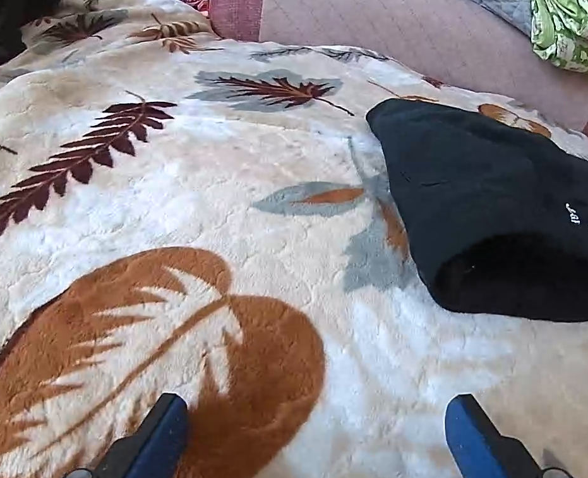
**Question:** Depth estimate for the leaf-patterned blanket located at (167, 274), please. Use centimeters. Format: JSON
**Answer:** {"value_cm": 16.4}

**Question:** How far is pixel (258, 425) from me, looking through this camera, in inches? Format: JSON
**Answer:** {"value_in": 4.6}

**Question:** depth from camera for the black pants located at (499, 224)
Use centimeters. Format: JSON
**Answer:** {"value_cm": 15.3}

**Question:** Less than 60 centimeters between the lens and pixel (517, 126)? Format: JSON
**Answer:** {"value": true}

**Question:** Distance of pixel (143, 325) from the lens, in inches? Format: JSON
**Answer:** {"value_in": 5.5}

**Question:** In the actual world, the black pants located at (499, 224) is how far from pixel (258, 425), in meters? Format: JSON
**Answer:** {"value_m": 0.128}

